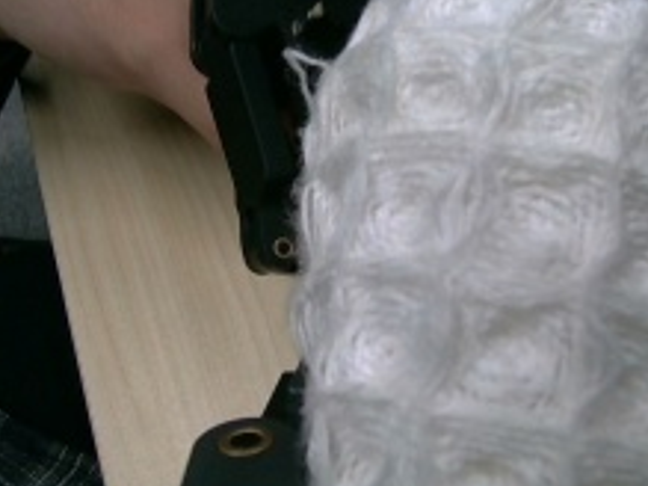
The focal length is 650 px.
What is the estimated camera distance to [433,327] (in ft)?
0.205

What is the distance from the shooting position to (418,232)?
0.066 metres

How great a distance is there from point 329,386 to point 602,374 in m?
0.027

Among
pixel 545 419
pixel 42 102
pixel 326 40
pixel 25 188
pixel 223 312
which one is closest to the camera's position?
pixel 545 419

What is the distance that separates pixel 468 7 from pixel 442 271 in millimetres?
30

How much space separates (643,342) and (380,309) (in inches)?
1.04

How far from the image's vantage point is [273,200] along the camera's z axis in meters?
0.161

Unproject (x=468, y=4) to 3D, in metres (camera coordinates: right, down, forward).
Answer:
(0.016, -0.026, 0.071)

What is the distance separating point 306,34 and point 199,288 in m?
0.102

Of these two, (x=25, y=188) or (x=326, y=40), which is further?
(x=25, y=188)

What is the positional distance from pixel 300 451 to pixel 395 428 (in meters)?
0.016

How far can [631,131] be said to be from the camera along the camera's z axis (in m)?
0.064

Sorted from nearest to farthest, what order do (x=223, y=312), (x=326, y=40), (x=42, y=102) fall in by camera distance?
(x=326, y=40), (x=223, y=312), (x=42, y=102)

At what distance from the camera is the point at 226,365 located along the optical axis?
0.210m

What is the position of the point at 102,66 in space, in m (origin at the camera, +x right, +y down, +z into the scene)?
(-0.069, -0.055, 0.221)

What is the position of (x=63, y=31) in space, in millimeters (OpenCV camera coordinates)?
(-79, -65, 219)

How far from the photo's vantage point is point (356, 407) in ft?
0.209

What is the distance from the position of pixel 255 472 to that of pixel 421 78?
4.6 centimetres

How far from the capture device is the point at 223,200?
0.826ft

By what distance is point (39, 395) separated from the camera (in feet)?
0.879

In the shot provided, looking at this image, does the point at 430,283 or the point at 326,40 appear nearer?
the point at 430,283

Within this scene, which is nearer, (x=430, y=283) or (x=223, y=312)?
(x=430, y=283)

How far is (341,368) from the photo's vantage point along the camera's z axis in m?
0.066
